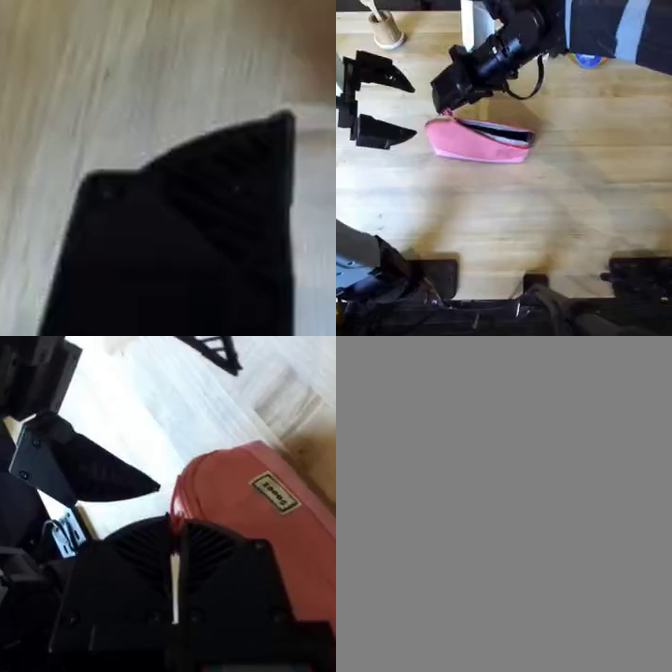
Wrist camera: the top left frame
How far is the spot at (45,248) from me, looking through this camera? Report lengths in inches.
approximately 12.1 in

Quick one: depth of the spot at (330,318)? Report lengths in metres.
approximately 0.286 m

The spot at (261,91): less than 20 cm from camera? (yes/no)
no

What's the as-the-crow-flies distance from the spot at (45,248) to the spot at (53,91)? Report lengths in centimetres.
approximately 6.2 cm

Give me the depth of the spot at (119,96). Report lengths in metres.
approximately 0.316 m

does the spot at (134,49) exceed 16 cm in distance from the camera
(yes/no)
yes

